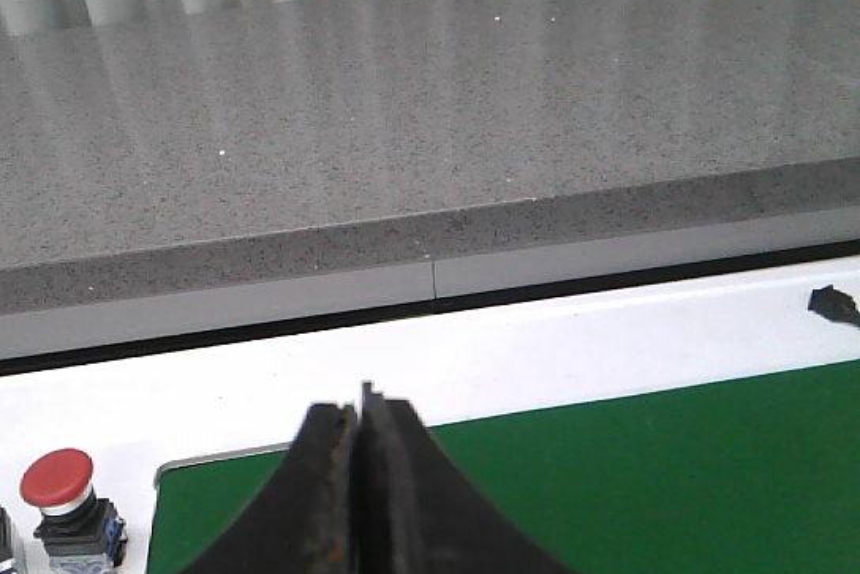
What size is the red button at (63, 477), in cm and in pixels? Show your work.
Actual size ≈ 3.8 cm
Edge pixels: (21, 489), (92, 469)
Size in the image = √((92 − 21)² + (489 − 469)²) = 74 px
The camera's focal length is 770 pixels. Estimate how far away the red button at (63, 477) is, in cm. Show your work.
Depth = focal length × actual size ÷ size in the image = 770 × 3.8 ÷ 74 = 39.5 cm
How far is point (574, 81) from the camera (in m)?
0.743
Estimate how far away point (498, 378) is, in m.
0.552
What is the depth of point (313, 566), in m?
0.071
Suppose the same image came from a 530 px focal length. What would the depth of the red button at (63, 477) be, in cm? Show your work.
Depth = focal length × actual size ÷ size in the image = 530 × 3.8 ÷ 74 = 27.2 cm
